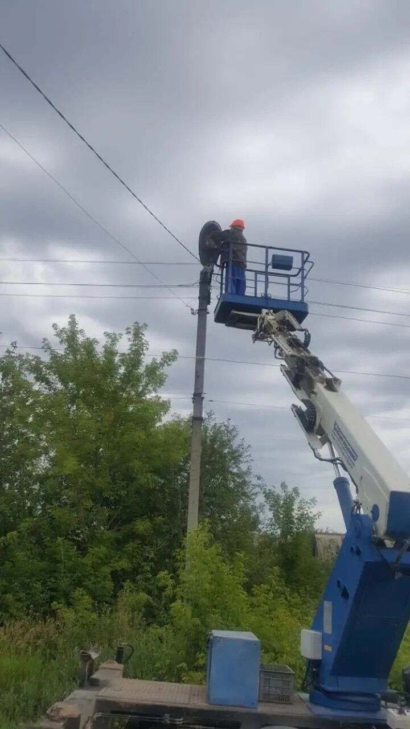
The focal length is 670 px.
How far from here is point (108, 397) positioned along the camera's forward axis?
17.4 m

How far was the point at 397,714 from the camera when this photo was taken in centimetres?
607

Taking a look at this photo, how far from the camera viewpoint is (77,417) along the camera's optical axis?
16.6 metres

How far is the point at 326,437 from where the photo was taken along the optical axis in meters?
7.85

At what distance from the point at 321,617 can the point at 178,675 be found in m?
4.08

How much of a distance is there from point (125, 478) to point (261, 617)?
22.1 ft

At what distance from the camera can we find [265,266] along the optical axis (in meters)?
13.2

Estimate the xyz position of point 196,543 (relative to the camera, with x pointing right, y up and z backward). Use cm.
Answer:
(-13, -290, -1088)

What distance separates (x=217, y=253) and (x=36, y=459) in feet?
23.2

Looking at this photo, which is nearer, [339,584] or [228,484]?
[339,584]

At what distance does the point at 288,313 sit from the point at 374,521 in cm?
499

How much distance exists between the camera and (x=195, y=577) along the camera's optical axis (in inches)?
417

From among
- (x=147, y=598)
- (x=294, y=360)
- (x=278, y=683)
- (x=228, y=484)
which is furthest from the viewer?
(x=228, y=484)

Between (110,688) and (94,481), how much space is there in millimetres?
9103

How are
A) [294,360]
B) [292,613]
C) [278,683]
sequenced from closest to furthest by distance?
1. [278,683]
2. [294,360]
3. [292,613]

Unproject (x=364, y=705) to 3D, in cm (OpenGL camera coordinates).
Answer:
(161, -344, -677)

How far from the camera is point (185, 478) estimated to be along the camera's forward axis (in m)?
18.3

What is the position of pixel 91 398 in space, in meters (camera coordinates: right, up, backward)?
(-2.90, -0.88, -17.11)

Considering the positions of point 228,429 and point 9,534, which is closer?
point 9,534

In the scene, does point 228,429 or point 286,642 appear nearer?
point 286,642

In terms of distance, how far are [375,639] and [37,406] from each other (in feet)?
39.7

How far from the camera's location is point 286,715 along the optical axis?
21.6 ft

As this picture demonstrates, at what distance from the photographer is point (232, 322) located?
12.4 meters
